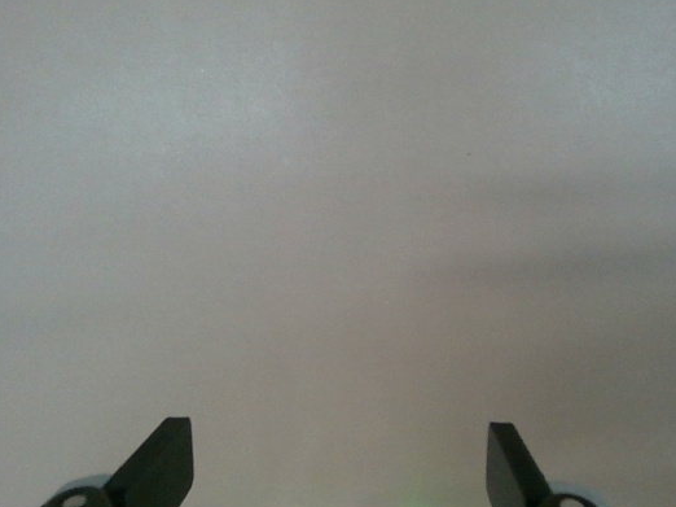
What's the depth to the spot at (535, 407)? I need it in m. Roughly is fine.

0.64

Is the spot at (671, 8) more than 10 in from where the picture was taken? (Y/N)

Y

